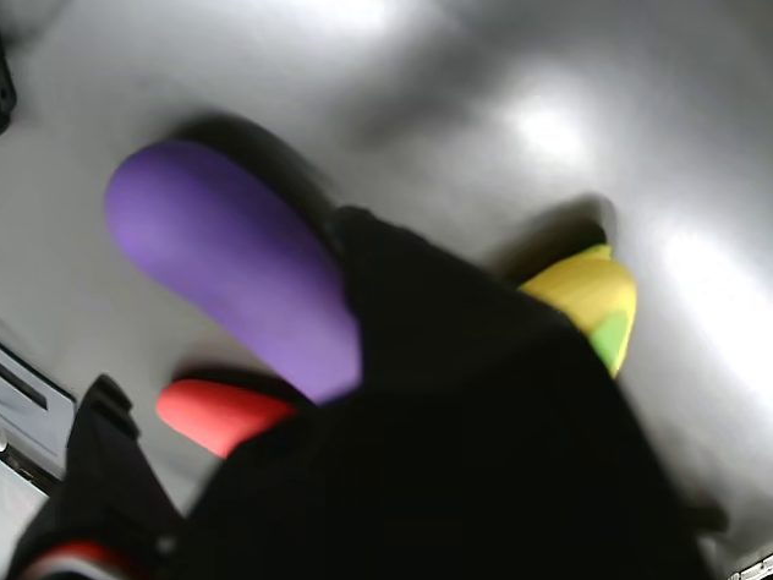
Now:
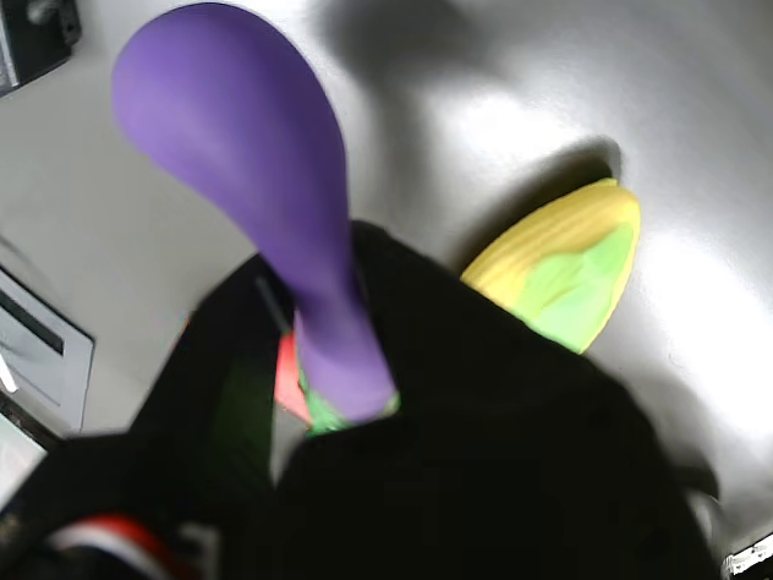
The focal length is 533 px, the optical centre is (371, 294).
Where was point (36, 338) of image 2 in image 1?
[20, 393]
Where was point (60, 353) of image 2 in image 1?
[45, 408]
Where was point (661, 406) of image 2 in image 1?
[663, 457]
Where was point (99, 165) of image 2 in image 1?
[53, 235]
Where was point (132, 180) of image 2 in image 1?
[87, 251]
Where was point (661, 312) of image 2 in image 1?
[663, 372]
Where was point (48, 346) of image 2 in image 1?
[33, 401]
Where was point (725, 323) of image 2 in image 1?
[734, 376]
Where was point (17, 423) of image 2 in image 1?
[15, 466]
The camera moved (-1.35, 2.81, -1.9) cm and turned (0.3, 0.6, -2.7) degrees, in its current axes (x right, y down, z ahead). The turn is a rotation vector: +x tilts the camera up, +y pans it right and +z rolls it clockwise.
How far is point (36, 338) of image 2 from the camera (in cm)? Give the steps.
Same point in image 1: (20, 393)
Lens distortion: too large to triangulate
Depth by eye: about 31.2 cm
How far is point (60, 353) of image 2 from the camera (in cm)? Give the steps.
Same point in image 1: (45, 408)
Lens distortion: too large to triangulate
Depth by eye: about 31.3 cm
